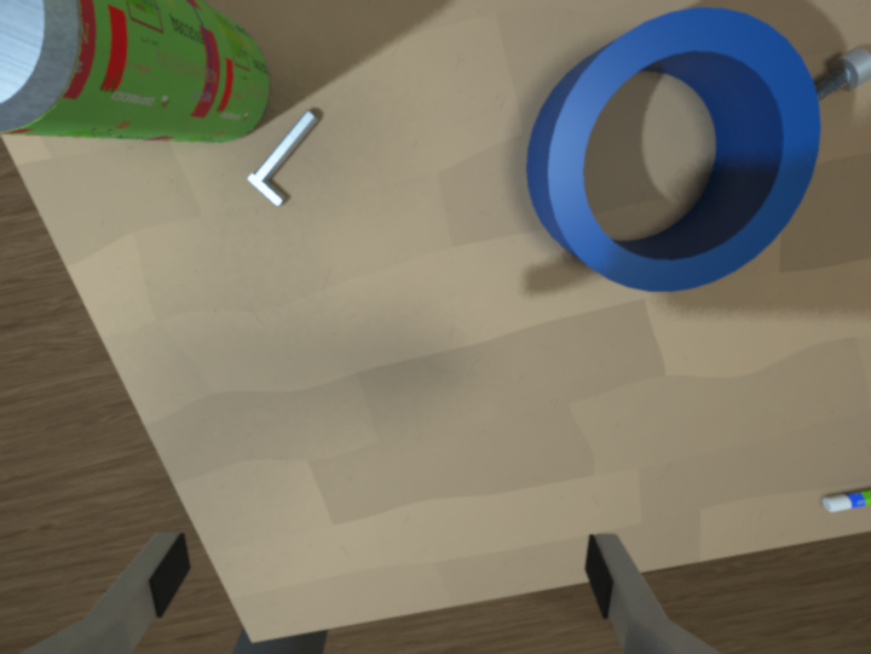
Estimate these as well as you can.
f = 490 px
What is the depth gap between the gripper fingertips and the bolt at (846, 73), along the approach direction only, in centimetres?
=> I'd say 13.8 cm.
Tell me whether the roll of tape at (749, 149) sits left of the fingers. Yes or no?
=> No
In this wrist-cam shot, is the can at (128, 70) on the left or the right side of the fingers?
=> left
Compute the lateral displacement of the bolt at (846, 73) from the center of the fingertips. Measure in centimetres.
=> 19.0 cm right, more or less.
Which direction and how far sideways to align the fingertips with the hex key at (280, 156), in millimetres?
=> Close to 59 mm left.
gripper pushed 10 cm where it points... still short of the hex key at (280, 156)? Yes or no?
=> Yes
